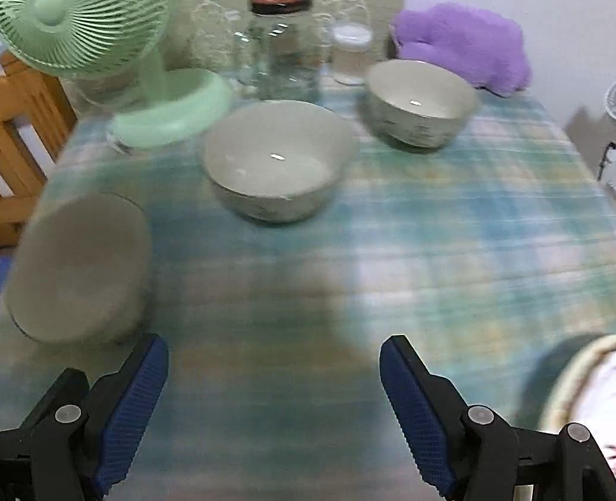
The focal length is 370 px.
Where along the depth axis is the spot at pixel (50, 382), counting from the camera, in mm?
about 232 mm

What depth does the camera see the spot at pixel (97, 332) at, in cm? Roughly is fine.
about 20 cm

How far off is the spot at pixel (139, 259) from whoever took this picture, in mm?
about 221 mm

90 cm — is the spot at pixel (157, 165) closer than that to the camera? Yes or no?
yes

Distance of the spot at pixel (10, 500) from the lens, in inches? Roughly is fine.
about 2 in

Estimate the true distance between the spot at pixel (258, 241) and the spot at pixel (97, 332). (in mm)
about 158 mm

